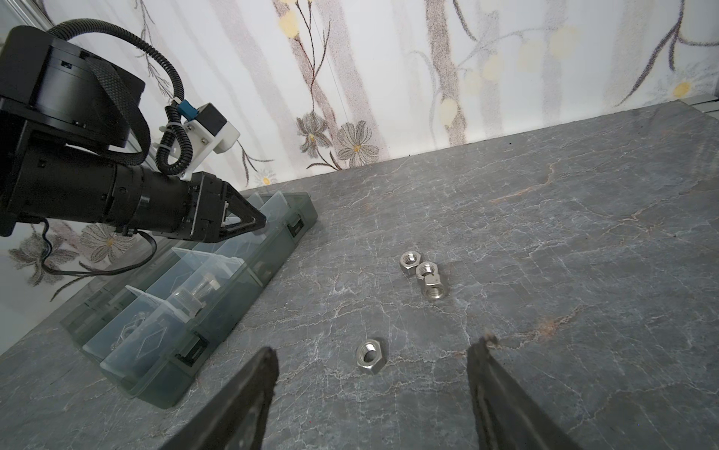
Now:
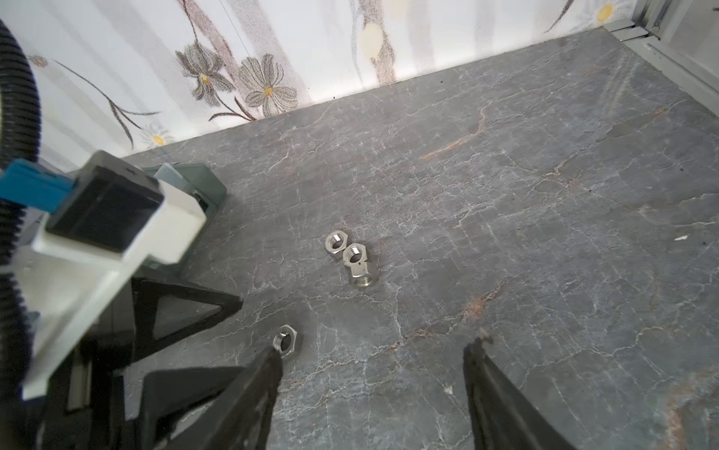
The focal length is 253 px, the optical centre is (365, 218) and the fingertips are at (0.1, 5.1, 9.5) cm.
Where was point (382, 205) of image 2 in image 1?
[452, 236]
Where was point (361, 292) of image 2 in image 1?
[431, 303]
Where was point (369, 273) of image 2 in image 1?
[441, 284]
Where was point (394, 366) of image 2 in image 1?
[463, 370]
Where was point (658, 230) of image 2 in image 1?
out of view
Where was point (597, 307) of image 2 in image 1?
[692, 344]
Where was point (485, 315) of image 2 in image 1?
[558, 337]
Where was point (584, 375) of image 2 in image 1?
[680, 408]
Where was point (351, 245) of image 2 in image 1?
[424, 263]
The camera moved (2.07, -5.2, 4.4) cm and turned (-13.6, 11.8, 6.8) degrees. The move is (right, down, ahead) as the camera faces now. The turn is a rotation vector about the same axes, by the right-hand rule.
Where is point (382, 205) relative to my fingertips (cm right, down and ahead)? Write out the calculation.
Same point in image 1: (452, 236)
Lens distortion: small, but non-square pixels can throw off triangulation
Depth ≈ 28.8 cm
Right of the camera = (x - centre x) × depth / focal length = (382 - 365) × 28.8 / 253 = 1.9 cm
Down from the camera = (y - centre y) × depth / focal length = (205 - 218) × 28.8 / 253 = -1.5 cm
From the fingertips = (right, down, depth) - fingertips = (1.9, -1.5, 28.8) - (0.1, 5.1, 9.5) = (1.8, -6.6, 19.3) cm
Would the fingertips close on that exact spot? no
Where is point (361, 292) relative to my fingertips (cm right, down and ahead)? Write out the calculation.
Same point in image 1: (431, 303)
Lens distortion: small
Corrected for the turn = (431, 303) rotated by (13.6, -11.8, -6.8) degrees = (381, 234)
Disparity in y = 234 - 292 = -58 px
Pixels from centre = 234 - 218 = 16 px
Depth = (focal length × move down - pixels from centre × move ahead) / disparity = (253 × (-5.2) - 16 × 4.4) / (-58) = (-1315.6 - 70.4) / (-58) = -1386 / (-58) = 23.9 cm
Right of the camera ≈ -0.4 cm
Down from the camera ≈ 6.5 cm
From the fingertips = (right, down, depth) - fingertips = (-0.4, 6.5, 23.9) - (0.1, 5.1, 9.5) = (-0.5, 1.4, 14.4) cm
Would the fingertips close on that exact spot? no
